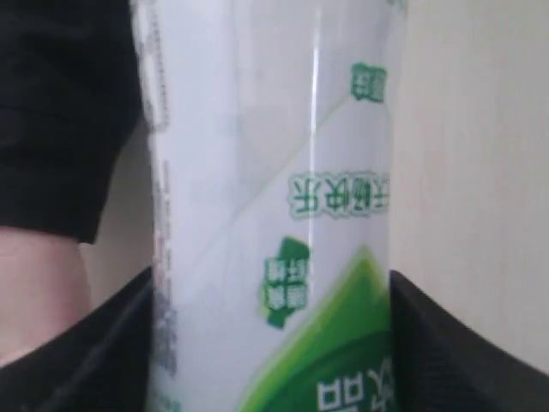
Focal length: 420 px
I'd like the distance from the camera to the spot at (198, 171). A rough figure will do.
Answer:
about 8 cm
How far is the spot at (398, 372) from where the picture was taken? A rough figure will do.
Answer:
about 10 cm
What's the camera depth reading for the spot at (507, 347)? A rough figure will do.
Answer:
about 19 cm
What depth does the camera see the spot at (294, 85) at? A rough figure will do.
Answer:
about 8 cm
